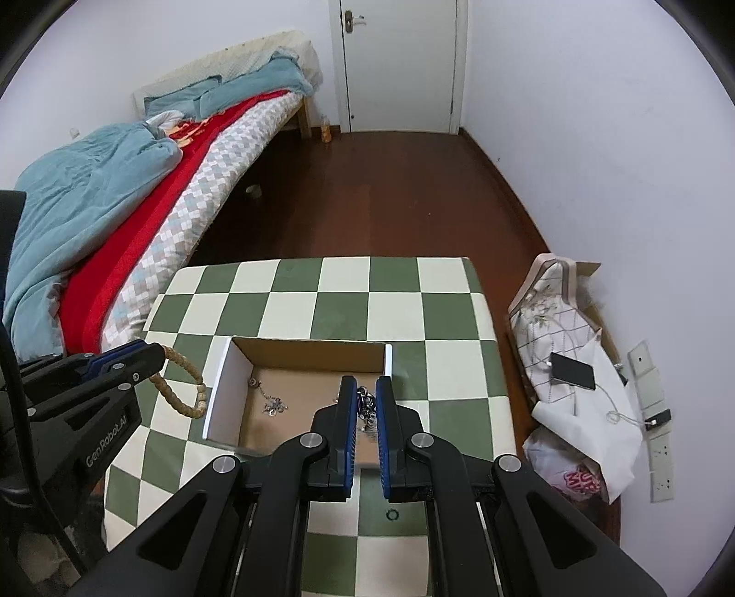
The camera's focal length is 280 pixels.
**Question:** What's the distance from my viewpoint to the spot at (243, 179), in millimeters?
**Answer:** 1538 mm

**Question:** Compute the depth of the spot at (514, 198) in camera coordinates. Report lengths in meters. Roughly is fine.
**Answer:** 1.22 m

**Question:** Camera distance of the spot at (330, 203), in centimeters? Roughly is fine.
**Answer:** 130 cm

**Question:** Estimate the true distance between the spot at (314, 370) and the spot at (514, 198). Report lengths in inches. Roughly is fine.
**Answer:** 54 in

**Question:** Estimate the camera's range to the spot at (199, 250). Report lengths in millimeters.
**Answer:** 1162 mm

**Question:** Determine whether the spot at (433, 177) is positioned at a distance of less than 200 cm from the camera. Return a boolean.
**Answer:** True

